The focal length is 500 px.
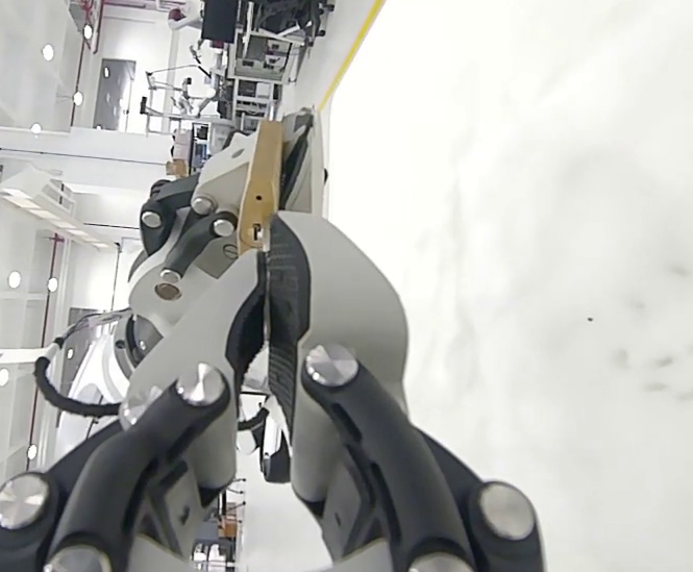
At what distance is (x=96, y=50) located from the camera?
247.76 inches

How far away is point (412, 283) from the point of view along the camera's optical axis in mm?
438

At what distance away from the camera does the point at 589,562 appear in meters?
0.243

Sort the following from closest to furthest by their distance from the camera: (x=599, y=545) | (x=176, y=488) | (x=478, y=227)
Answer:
(x=176, y=488) → (x=599, y=545) → (x=478, y=227)

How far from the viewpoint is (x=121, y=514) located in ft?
0.230

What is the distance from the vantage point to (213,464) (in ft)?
0.317

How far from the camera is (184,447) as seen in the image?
0.086 metres

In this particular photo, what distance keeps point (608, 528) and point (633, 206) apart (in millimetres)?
134

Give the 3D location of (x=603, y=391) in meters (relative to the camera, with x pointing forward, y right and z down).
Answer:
(0.242, 0.108, 0.044)

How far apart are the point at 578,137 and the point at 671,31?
0.190 feet

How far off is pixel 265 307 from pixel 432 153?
323 mm

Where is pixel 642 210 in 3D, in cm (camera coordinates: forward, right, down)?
(22.6, 11.8, -3.1)

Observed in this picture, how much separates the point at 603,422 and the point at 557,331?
0.048 m

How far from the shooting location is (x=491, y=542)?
8.3 centimetres

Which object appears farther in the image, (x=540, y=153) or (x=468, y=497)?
(x=540, y=153)

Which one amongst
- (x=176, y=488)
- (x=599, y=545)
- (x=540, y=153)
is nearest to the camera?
(x=176, y=488)

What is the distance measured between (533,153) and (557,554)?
201mm

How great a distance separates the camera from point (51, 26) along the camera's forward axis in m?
5.771

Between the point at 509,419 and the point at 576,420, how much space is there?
52 millimetres

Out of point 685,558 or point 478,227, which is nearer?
point 685,558

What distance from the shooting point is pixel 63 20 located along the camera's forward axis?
5937mm

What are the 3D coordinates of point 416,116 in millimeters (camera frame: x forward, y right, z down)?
(456, 62, -150)

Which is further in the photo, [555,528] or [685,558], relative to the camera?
[555,528]
